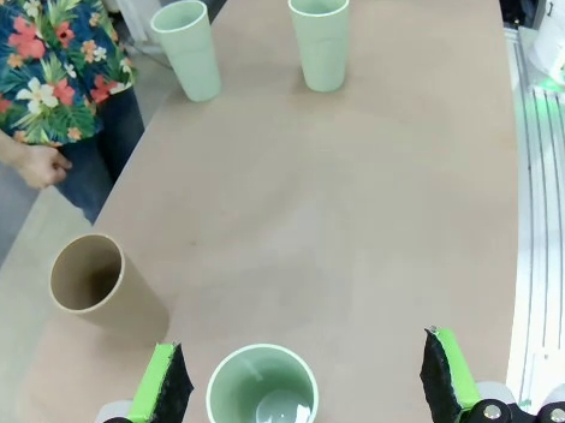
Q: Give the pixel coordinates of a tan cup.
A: 96,281
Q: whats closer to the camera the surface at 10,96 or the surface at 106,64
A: Between the surface at 10,96 and the surface at 106,64, the one that comes first in depth is the surface at 10,96.
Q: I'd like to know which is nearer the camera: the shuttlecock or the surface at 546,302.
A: I can't see the shuttlecock here.
